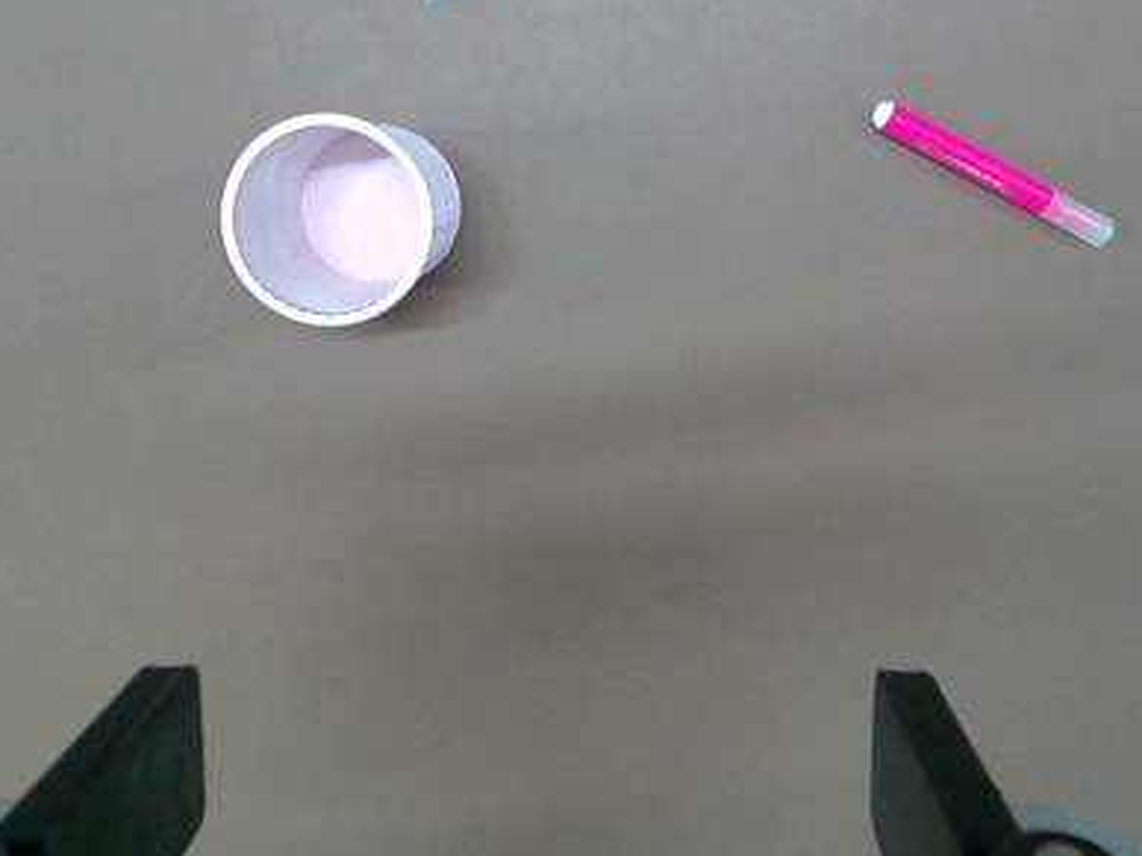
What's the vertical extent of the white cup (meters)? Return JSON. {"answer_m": 0.090}
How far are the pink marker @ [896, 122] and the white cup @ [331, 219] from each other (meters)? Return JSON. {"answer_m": 0.285}
